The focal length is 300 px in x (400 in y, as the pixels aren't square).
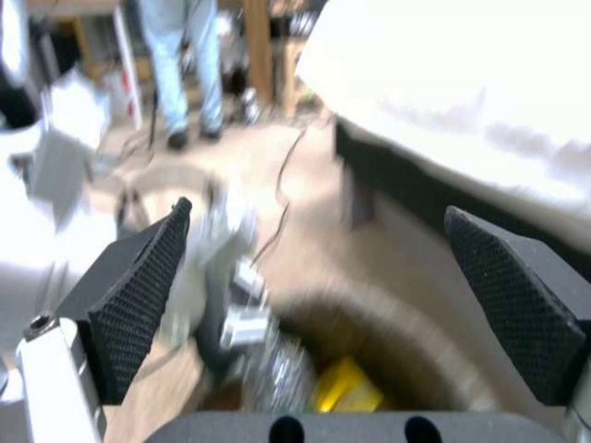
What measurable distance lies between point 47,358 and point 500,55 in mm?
424

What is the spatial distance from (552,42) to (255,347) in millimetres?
364

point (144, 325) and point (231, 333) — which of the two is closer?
point (144, 325)

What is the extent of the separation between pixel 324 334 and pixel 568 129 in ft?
1.00

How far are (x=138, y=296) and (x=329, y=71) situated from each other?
2.005ft

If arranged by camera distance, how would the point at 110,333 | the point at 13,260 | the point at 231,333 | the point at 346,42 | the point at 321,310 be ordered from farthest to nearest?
the point at 346,42
the point at 321,310
the point at 231,333
the point at 13,260
the point at 110,333

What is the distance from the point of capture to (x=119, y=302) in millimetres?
72

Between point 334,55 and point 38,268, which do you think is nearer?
point 38,268

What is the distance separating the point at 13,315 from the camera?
17.5cm

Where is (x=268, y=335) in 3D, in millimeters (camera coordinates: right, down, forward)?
(-27, 81, 284)

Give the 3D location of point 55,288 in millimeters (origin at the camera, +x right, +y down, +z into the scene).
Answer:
(-146, 31, 180)

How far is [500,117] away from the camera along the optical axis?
1.077 feet

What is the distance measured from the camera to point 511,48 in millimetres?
327

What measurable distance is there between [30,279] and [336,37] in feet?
1.93

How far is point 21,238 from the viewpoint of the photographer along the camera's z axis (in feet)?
0.55

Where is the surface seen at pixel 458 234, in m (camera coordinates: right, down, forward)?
(0.063, 0.004, 0.116)

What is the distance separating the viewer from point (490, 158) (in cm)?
34.2

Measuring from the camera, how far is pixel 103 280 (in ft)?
0.25

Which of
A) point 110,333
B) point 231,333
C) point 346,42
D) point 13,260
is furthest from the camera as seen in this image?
point 346,42

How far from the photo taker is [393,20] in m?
0.49

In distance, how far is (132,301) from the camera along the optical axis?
0.254ft

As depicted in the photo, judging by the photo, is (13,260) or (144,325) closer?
(144,325)
